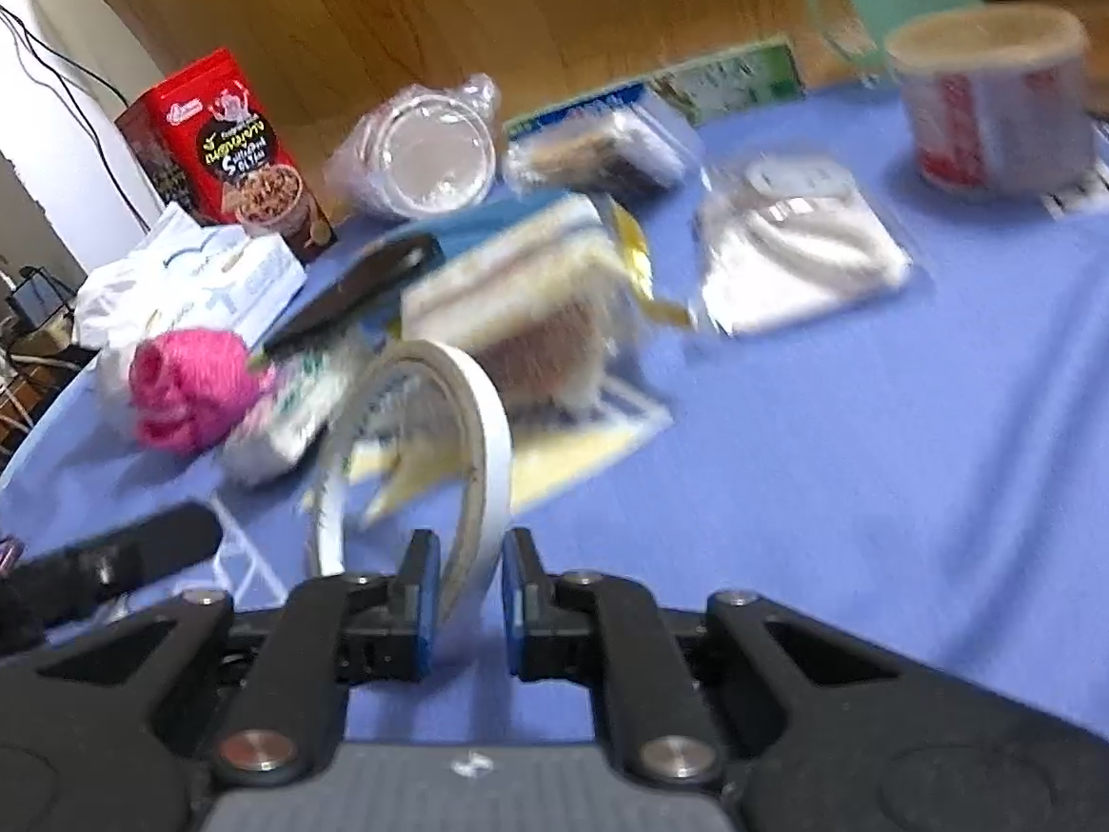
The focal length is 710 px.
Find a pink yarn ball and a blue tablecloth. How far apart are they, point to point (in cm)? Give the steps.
Pink yarn ball: pixel (192, 387), depth ≈ 33.6 cm
Blue tablecloth: pixel (916, 454), depth ≈ 14.9 cm
Gap across the image ≈ 24.7 cm
Depth gap = 33.6 - 14.9 = 18.7 cm
Distance = √(gap across the image² + depth gap²) = √(24.7² + 18.7²) = 31.0 cm
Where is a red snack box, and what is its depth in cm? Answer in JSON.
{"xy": [230, 149], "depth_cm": 51.0}
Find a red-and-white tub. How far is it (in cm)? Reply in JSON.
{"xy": [992, 102], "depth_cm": 17.8}
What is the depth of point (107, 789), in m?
0.047
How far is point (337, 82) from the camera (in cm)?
61.0
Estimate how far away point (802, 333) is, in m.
0.206
